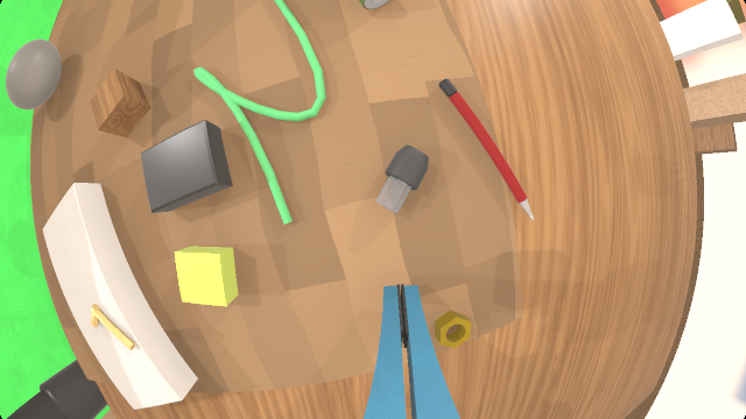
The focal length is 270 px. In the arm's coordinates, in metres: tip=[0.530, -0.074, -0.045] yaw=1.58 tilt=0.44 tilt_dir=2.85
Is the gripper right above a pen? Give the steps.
Pen: at (486, 143)
Going straight down, the gripper lands at: (397, 288)
Offset right in the image ≈ 0.053 m
Offset up in the image ≈ 0.081 m
Image right, in the arm's axes = (cos(yaw), sin(yaw)) = (cos(1.58), sin(1.58)) = (-0.009, 1.000)
Image up, in the arm's axes = (-sin(yaw), cos(yaw)) = (-1.000, -0.009)
Move = offset right × image right + offset up × image up = 0.053 × (-0.009, 1.000) + 0.081 × (-1.000, -0.009) = (-0.081, 0.052) m
Target = tip + move = (0.530, -0.074) + (-0.081, 0.052) = (0.449, -0.022) m
Length of the move = √((-0.081)² + 0.052²) = 0.096 m
Lined up (within 0.02 m)? 0.096 ≥ 0.02, so no
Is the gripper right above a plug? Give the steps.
Plug: at (402, 177)
Going straight down, the gripper lands at: (397, 288)
Offset right in the image ≈ 0.001 m
Offset up in the image ≈ 0.060 m
Image right, in the arm's axes = (cos(yaw), sin(yaw)) = (cos(1.58), sin(1.58)) = (-0.009, 1.000)
Image up, in the arm's axes = (-sin(yaw), cos(yaw)) = (-1.000, -0.009)
Move = offset right × image right + offset up × image up = 0.001 × (-0.009, 1.000) + 0.060 × (-1.000, -0.009) = (-0.060, 0.000) m
Target = tip + move = (0.530, -0.074) + (-0.060, 0.000) = (0.470, -0.074) m
Length of the move = √((-0.060)² + 0.000²) = 0.060 m
Lined up (within 0.02 m)? 0.060 ≥ 0.02, so no
